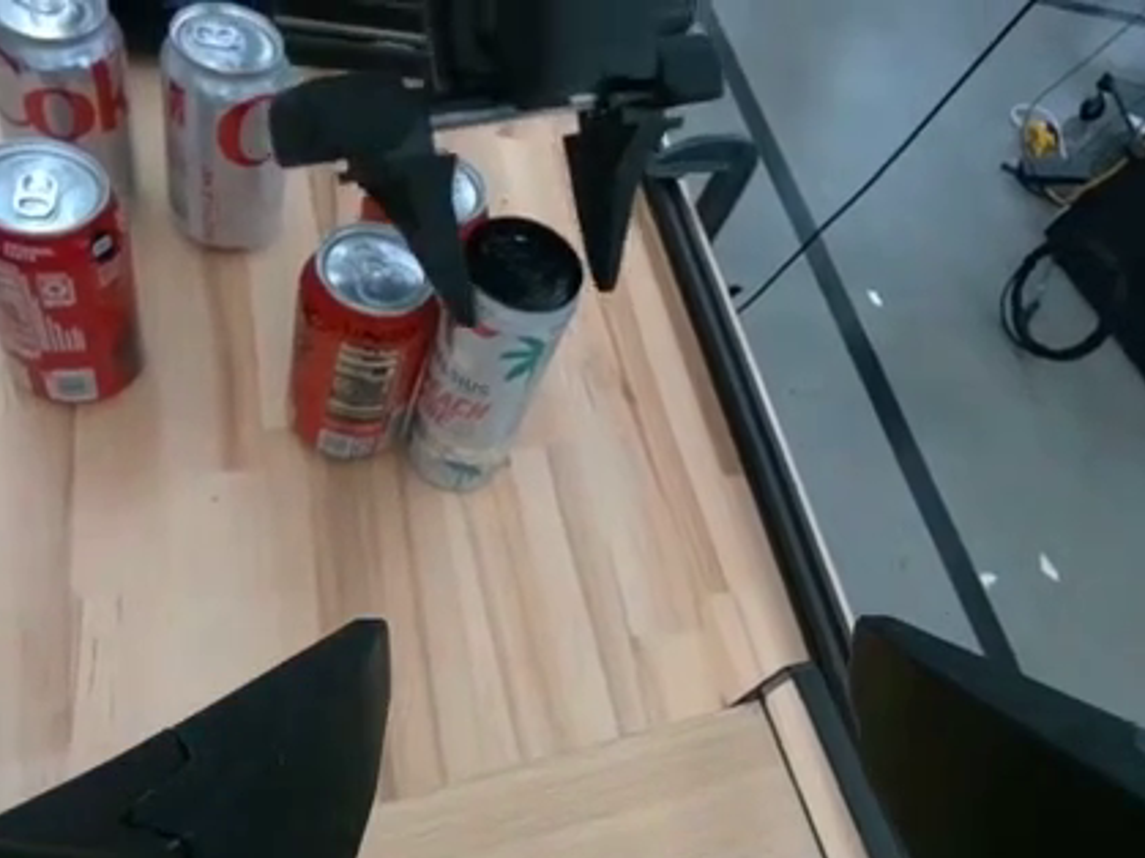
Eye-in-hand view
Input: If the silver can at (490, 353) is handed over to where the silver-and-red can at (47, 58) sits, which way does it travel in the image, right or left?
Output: left
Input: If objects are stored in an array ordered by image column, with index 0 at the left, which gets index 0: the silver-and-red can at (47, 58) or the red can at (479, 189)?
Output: the silver-and-red can
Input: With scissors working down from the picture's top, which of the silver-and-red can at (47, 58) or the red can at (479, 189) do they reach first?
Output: the silver-and-red can
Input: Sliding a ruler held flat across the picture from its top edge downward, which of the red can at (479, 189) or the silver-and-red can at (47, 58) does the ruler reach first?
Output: the silver-and-red can
